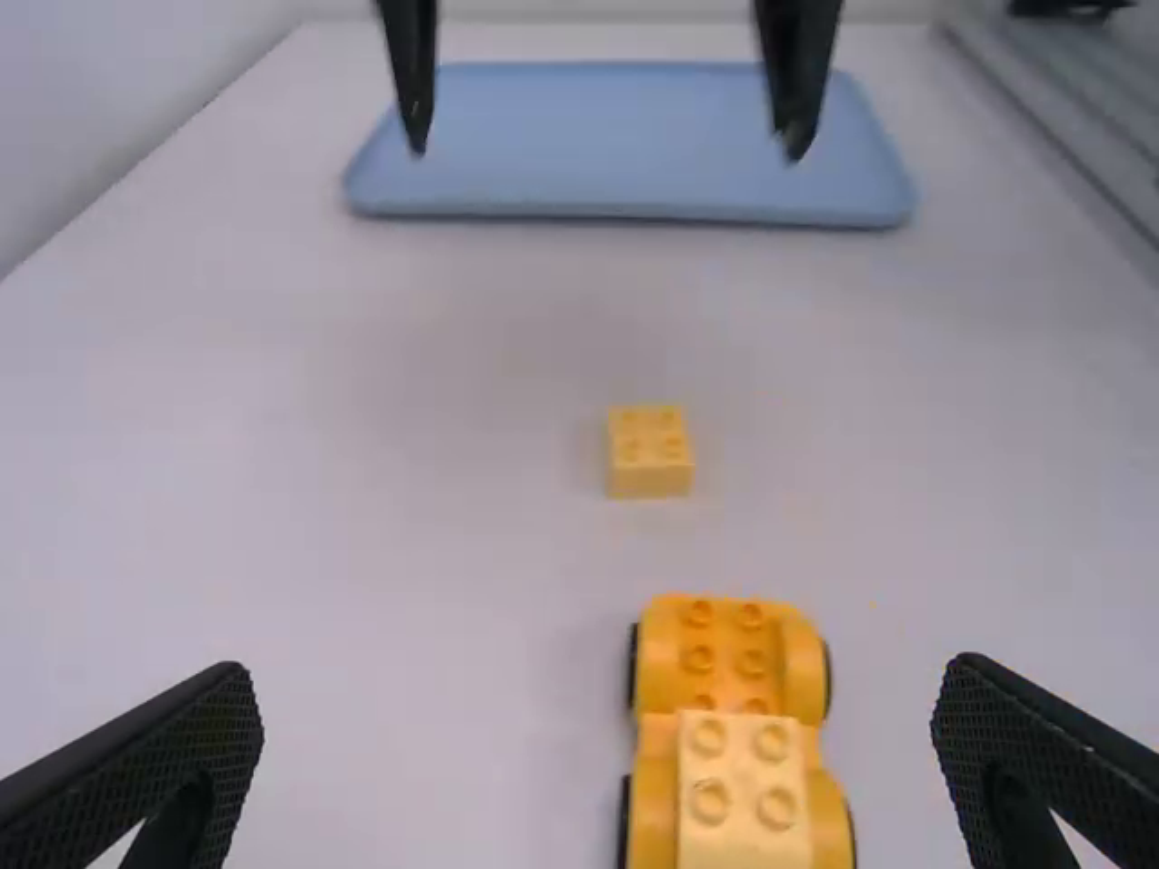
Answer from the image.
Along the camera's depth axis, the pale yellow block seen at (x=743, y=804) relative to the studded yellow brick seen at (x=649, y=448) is closer.
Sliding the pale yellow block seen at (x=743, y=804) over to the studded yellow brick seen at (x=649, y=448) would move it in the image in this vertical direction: up.
